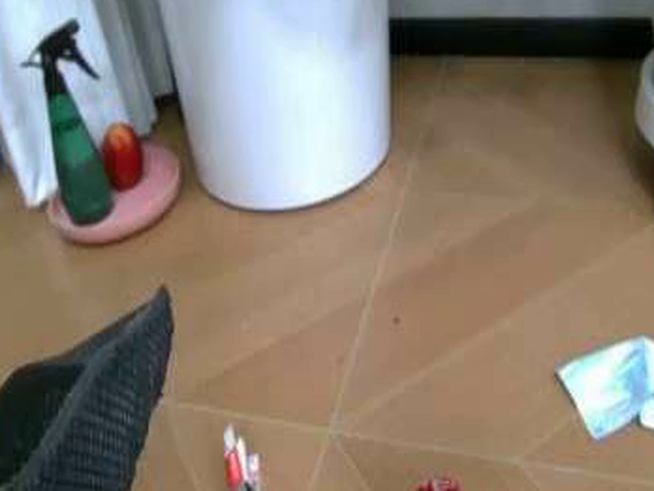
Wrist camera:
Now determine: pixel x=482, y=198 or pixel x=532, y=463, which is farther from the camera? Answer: Pixel x=482, y=198
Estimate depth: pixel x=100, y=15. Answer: Approx. 42.6 inches
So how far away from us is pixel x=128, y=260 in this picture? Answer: Approx. 37.2 inches
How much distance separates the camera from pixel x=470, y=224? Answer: Approx. 35.1 inches
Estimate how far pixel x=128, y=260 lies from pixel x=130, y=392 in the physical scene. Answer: Approx. 34.8 inches
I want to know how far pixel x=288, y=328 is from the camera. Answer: Approx. 31.1 inches
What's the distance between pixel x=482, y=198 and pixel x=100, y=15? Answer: Approx. 27.2 inches
